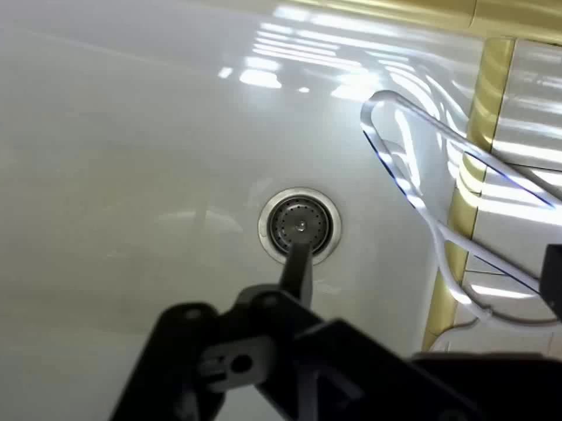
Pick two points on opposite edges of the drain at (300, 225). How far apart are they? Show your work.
Physical span ≈ 10.9 cm
Opposite edges: (259, 223), (340, 227)
Span in pixels = √((340 − 259)² + (227 − 223)²) = 81 px
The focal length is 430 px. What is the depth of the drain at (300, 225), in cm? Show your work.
Depth = focal length × physical span ÷ span in pixels = 430 × 10.9 ÷ 81 = 57.9 cm
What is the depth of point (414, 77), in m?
0.44
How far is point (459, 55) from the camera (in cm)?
39.1
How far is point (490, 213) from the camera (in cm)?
40.5
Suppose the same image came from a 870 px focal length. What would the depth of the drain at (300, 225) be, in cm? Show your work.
Depth = focal length × physical span ÷ span in pixels = 870 × 10.9 ÷ 81 = 117.1 cm
